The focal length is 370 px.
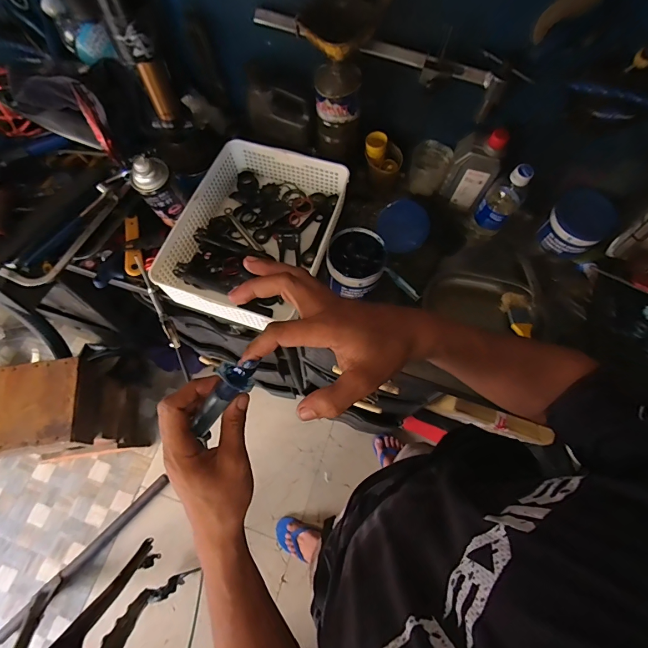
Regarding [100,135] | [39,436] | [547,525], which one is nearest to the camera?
[547,525]

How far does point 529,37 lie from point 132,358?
164.9 centimetres

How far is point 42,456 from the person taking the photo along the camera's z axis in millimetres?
1296

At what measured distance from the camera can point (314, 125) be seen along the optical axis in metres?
0.647

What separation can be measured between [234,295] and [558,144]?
1.978 feet

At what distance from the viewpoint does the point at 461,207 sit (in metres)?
0.734

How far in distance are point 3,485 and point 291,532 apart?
3.539 feet

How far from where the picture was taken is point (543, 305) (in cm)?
66.6

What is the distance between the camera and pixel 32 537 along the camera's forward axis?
4.339 feet

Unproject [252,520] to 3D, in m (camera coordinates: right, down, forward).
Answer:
(-0.255, 0.696, 1.315)

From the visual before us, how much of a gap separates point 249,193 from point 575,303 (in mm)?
653

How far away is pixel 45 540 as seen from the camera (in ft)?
4.298

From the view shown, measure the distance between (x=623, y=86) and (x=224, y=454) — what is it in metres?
0.649

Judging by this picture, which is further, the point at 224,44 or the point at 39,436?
the point at 39,436

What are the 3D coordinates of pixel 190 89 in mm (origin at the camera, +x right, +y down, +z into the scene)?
(-265, -463, 732)

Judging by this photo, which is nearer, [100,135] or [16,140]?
[100,135]

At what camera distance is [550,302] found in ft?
2.209

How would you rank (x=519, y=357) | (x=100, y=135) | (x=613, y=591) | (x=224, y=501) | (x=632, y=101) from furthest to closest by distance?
(x=100, y=135), (x=632, y=101), (x=519, y=357), (x=224, y=501), (x=613, y=591)

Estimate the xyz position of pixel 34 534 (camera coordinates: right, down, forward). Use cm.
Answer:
(-103.6, 75.3, 132.4)

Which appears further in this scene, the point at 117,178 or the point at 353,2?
the point at 117,178

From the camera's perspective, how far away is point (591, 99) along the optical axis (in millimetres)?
511

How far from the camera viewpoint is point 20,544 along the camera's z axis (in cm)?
131.2

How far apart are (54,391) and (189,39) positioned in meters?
0.997
